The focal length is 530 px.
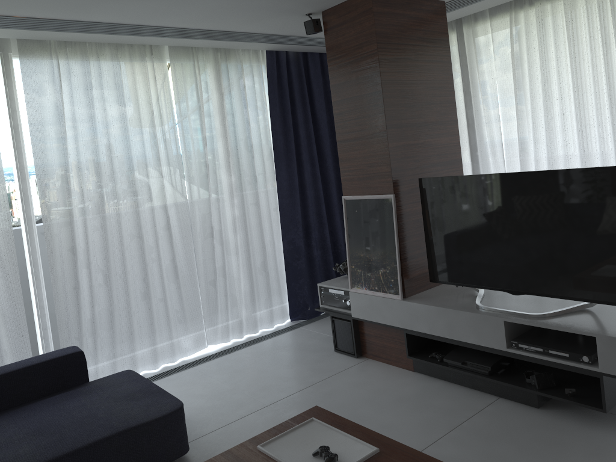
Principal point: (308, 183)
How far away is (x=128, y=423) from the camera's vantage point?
264cm

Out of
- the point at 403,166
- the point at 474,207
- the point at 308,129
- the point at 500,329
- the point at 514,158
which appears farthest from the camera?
the point at 308,129

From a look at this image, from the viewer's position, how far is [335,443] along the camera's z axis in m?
2.15

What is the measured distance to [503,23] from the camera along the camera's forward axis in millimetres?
4382

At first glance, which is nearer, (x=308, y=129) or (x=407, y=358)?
(x=407, y=358)

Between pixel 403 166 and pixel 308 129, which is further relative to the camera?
pixel 308 129

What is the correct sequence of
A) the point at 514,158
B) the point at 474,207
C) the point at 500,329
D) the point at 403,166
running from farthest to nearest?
the point at 514,158, the point at 403,166, the point at 474,207, the point at 500,329

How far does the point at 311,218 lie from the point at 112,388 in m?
2.54

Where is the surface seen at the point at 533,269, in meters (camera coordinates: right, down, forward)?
(1.27, 0.48, 2.98)

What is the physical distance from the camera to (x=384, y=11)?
3530 mm

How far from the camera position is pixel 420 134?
12.2ft

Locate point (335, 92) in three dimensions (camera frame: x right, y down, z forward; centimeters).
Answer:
(20, -66, 383)

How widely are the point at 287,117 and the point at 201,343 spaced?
2167 millimetres

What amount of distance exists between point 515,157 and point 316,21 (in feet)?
6.64

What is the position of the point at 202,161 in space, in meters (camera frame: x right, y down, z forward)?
(-0.89, -0.19, 4.48)

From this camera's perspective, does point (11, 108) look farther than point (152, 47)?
No

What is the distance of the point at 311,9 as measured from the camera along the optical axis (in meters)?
3.76

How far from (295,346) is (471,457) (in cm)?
202

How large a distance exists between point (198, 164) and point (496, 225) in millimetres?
2494

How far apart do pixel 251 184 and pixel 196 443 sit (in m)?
2.33

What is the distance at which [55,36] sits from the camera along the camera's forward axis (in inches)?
145

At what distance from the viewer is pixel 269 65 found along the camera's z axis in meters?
4.97

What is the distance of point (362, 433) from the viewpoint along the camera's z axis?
7.25 ft
